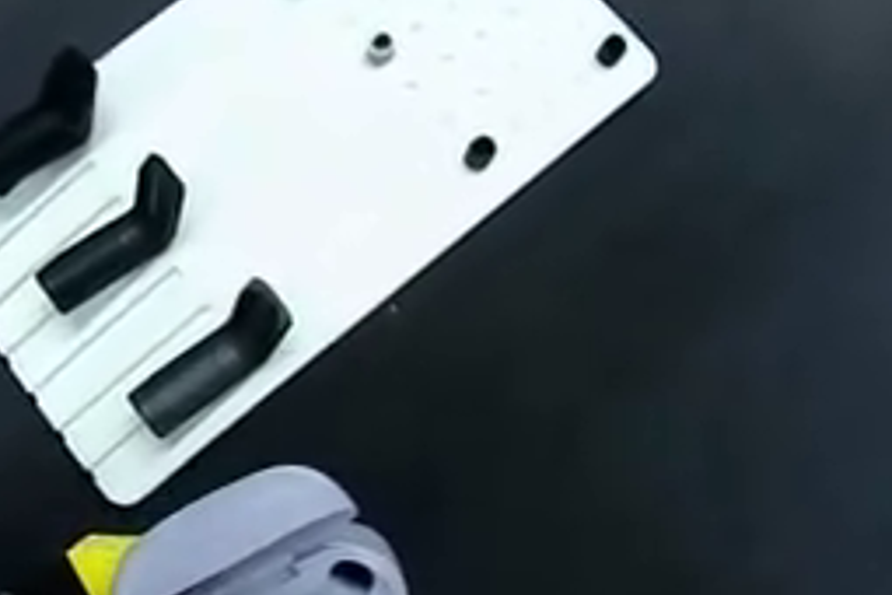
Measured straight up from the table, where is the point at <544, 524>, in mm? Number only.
0
